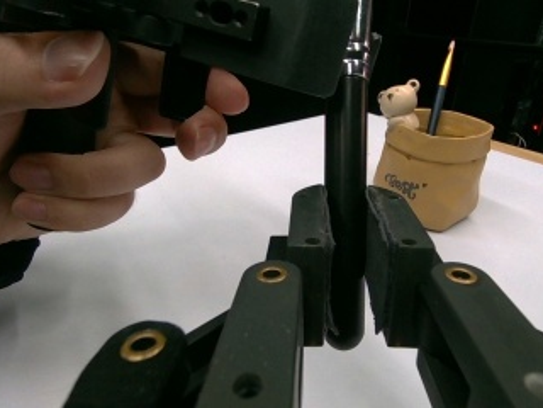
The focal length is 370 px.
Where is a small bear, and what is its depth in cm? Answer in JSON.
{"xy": [397, 99], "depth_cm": 27.1}
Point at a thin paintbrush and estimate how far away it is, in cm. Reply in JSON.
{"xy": [440, 96], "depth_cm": 30.3}
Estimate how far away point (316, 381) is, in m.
0.172
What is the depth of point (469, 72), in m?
1.372
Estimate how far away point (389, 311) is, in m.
0.075
